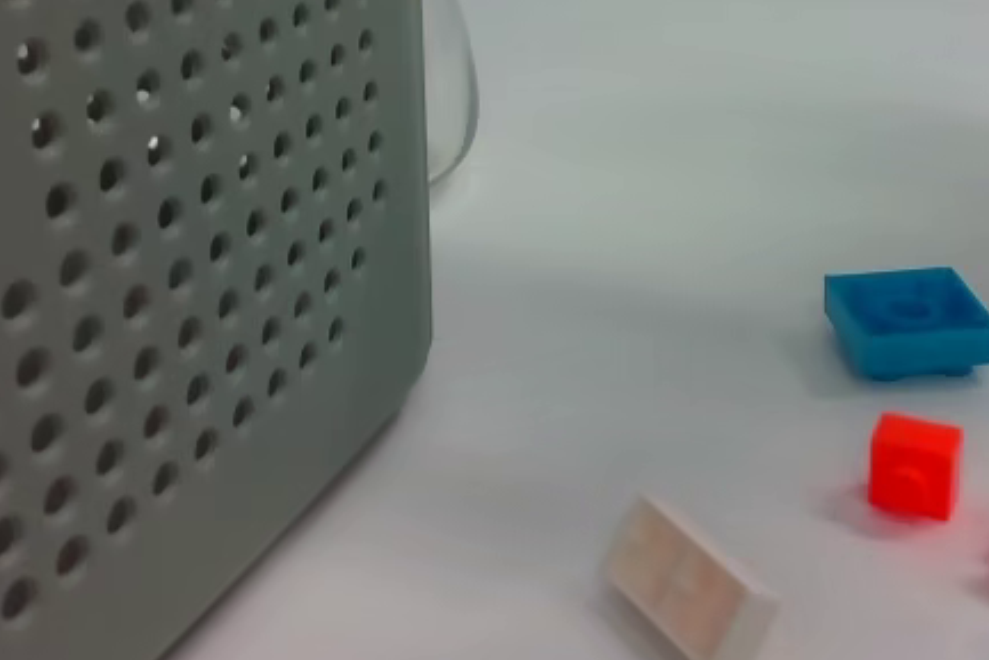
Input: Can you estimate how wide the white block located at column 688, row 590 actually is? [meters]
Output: Approximately 0.017 meters.
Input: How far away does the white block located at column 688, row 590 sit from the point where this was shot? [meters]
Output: Approximately 0.235 meters.
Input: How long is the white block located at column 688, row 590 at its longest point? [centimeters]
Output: Approximately 3.4 centimeters.
